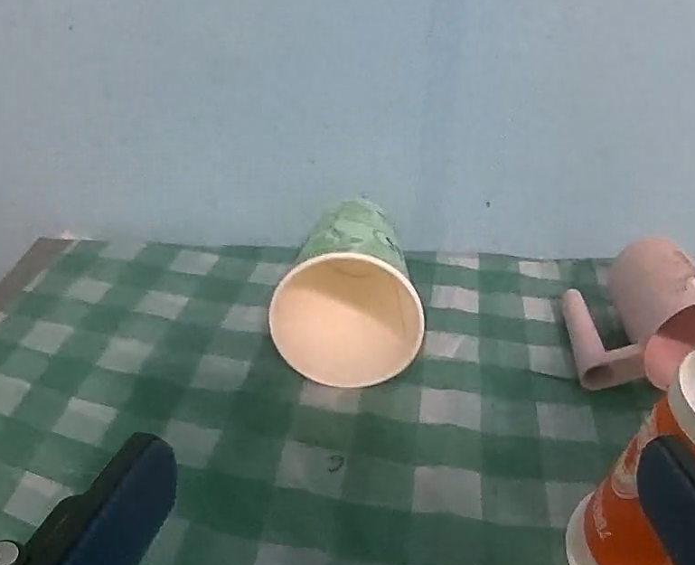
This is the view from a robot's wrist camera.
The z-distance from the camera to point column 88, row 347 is 0.344 meters.
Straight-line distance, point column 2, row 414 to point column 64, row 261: 0.175 meters.
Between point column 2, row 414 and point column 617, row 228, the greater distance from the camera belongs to point column 617, row 228.
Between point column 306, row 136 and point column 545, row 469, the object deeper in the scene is point column 306, row 136.
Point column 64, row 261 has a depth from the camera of 0.430 meters.
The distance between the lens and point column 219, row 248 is 0.457 meters.
